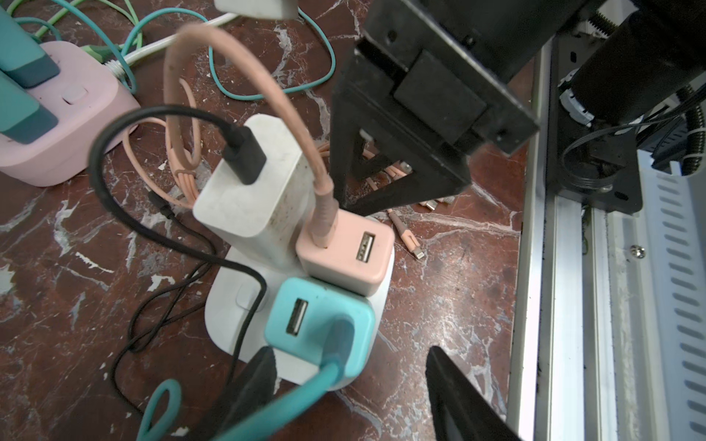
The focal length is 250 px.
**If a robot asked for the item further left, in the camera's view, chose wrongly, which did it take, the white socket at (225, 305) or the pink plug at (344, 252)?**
the pink plug

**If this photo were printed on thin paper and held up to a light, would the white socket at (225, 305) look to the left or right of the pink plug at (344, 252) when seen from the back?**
right

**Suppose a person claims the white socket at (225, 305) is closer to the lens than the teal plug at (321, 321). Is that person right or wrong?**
wrong

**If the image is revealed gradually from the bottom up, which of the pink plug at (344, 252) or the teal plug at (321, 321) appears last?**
the pink plug

